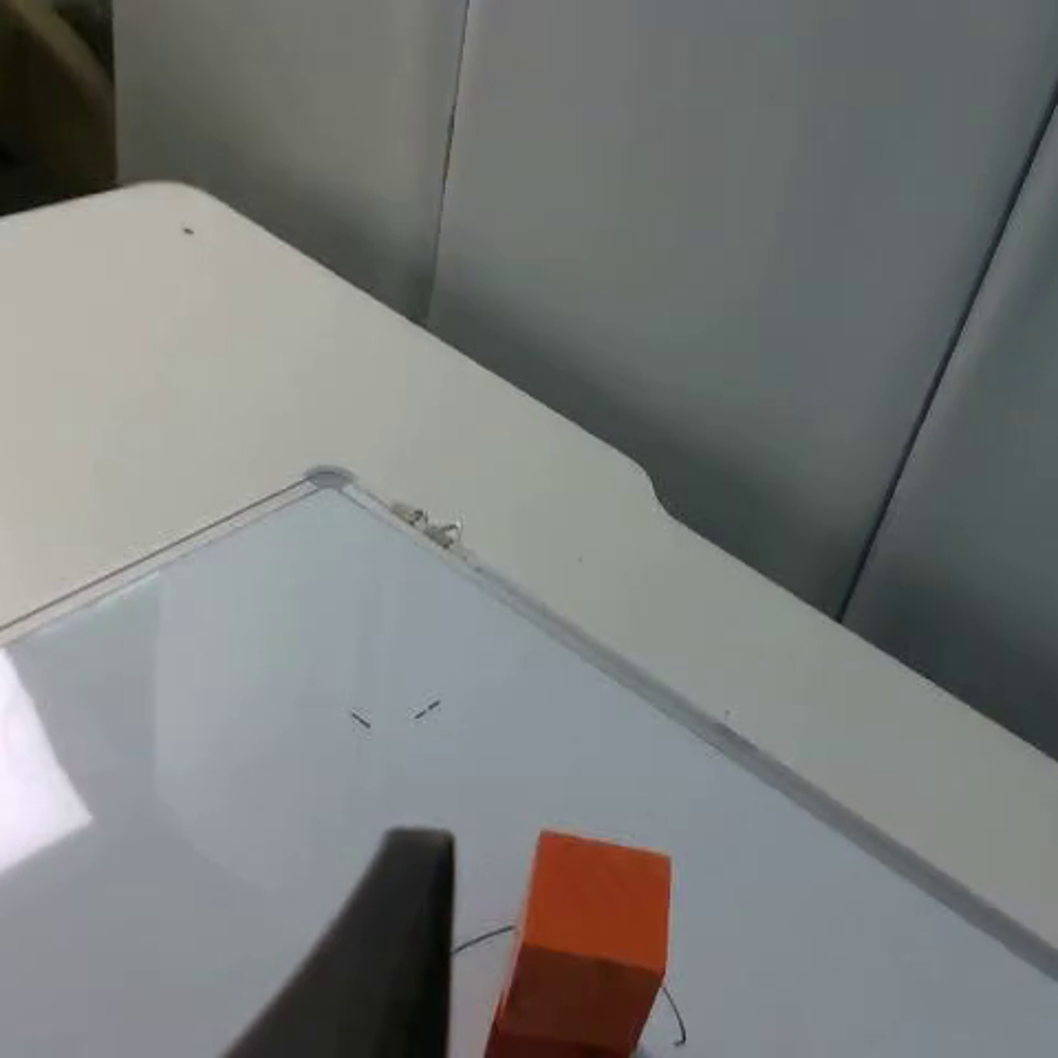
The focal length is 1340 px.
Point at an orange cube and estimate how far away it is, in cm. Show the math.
Position in the image: (583, 946)
Edges: (519, 941), (665, 978)
Size in pixels = √((665 − 519)² + (978 − 941)²) = 151 px
Physical size ≈ 4.9 cm
Distance = focal length × physical size / size in pixels = 1340 × 4.9 / 151 = 43.5 cm
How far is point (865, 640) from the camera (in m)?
0.778
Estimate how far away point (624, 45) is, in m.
0.817
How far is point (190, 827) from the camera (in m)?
0.584
